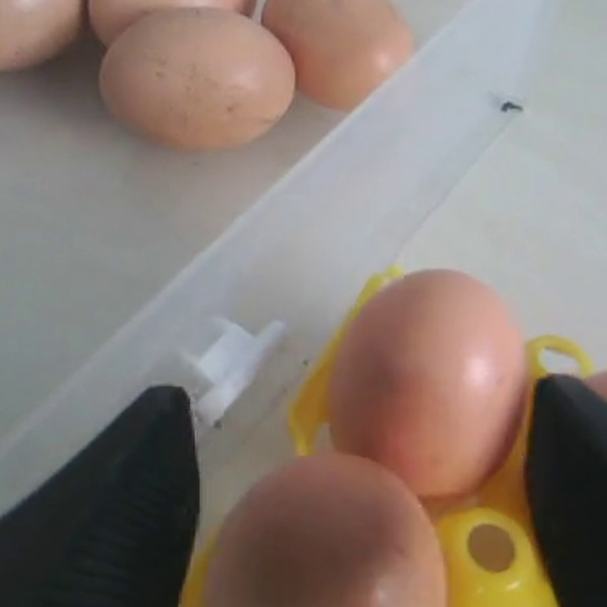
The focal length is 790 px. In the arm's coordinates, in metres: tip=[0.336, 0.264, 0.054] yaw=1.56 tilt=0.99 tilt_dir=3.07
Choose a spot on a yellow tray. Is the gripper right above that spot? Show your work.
Yellow tray: at (498, 578)
Going straight down, the gripper lands at: (353, 461)
Error right in the image ≈ 0.024 m
Error up in the image ≈ -0.015 m
Image right, in the arm's axes = (cos(yaw), sin(yaw)) = (cos(1.56), sin(1.56)) = (0.011, 1.000)
Image up, in the arm's axes = (-sin(yaw), cos(yaw)) = (-1.000, 0.011)
Move = error right × image right + error up × image up = 0.024 × (0.011, 1.000) + (-0.015) × (-1.000, 0.011) = (0.015, 0.024) m
Goal = tip + move = (0.336, 0.264) + (0.015, 0.024) = (0.351, 0.288) m
Distance to move = √(0.015² + 0.024²) = 0.028 m
Lined up (within 0.02 m)? 0.028 ≥ 0.02, so no
